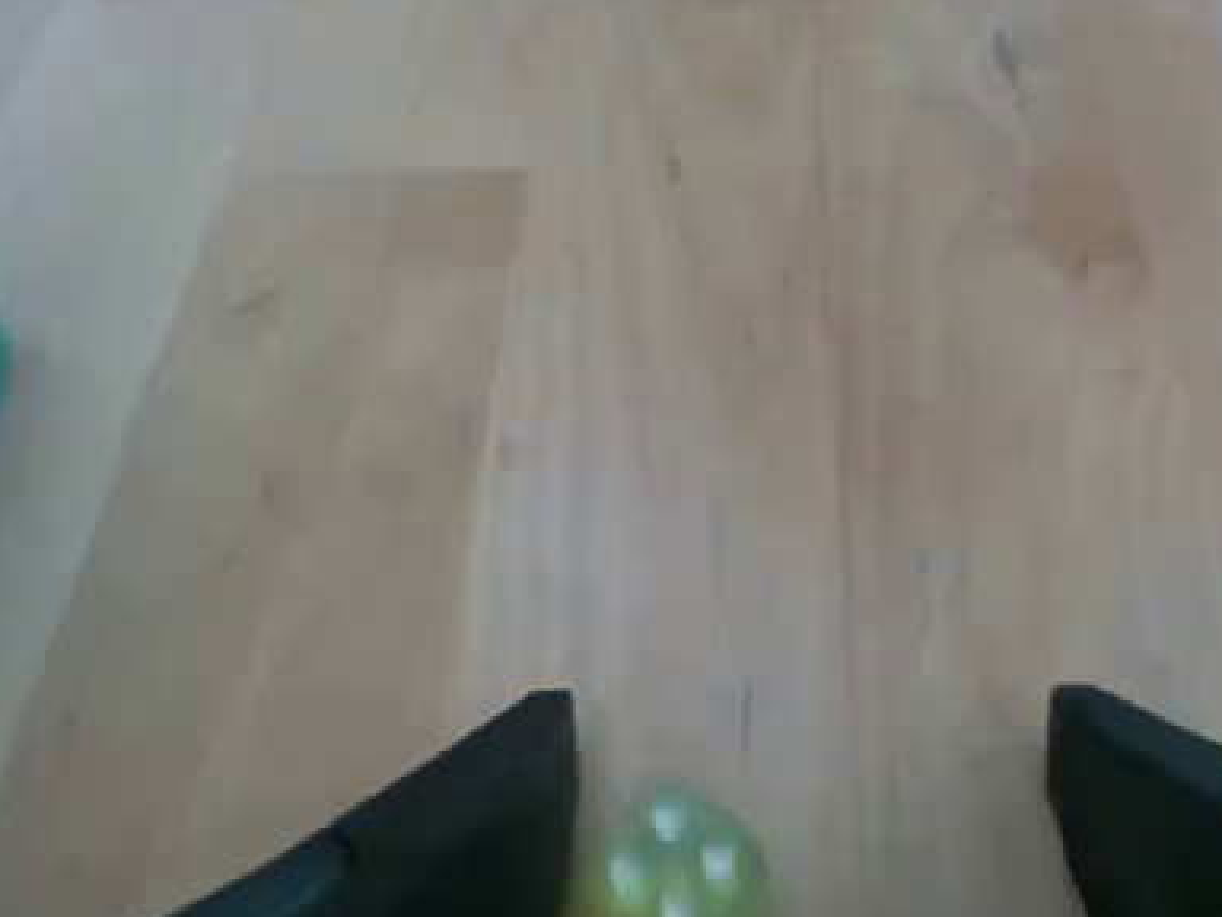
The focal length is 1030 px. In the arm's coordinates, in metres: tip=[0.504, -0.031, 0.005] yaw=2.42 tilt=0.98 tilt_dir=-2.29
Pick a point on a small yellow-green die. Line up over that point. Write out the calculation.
Small yellow-green die: at (685, 886)
Spot straight below the gripper: (808, 735)
Offset right in the image ≈ -0.012 m
Offset up in the image ≈ -0.020 m
Image right, in the arm's axes = (cos(yaw), sin(yaw)) = (cos(2.42), sin(2.42)) = (-0.751, 0.661)
Image up, in the arm's axes = (-sin(yaw), cos(yaw)) = (-0.661, -0.751)
Move = offset right × image right + offset up × image up = -0.012 × (-0.751, 0.661) + (-0.020) × (-0.661, -0.751) = (0.022, 0.007) m
Target = tip + move = (0.504, -0.031) + (0.022, 0.007) = (0.526, -0.024) m
Distance to move = √(0.022² + 0.007²) = 0.023 m
Lined up to begin with (within 0.02 m)? 0.023 ≥ 0.02, so no
